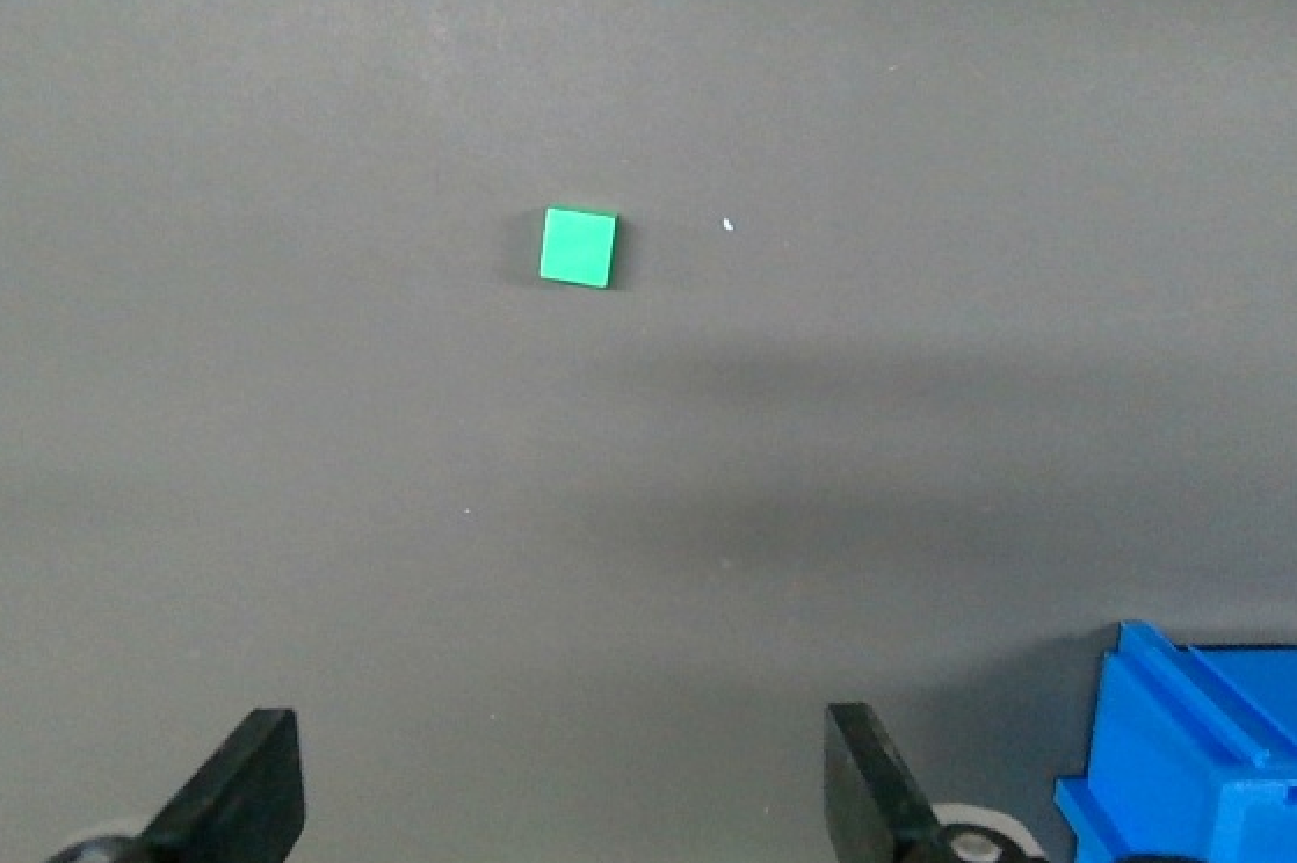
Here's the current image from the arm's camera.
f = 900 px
Q1. Not the length, the width: how wide is the green cube? Answer in cm.
A1. approx. 3.8 cm

Q2. Tell me how far into the scene the green cube sits, measured from the camera. Answer in cm.
A2. approx. 47.0 cm

